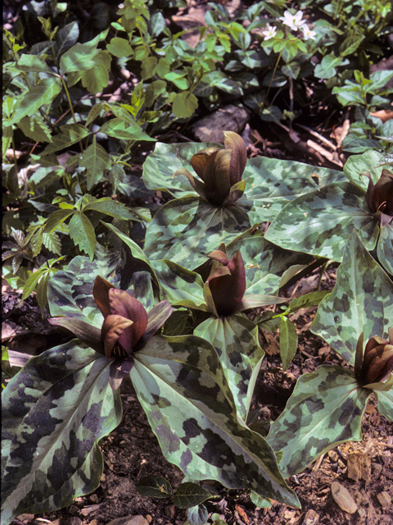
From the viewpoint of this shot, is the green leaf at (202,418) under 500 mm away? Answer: yes
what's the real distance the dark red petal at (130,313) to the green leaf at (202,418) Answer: 73 mm
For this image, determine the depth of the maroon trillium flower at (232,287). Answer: 388 mm
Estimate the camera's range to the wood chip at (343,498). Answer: 409 mm
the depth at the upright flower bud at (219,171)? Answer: 437 mm
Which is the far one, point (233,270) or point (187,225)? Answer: point (187,225)
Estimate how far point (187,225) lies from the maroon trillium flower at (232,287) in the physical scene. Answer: 90 mm
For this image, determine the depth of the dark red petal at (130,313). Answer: 360 mm
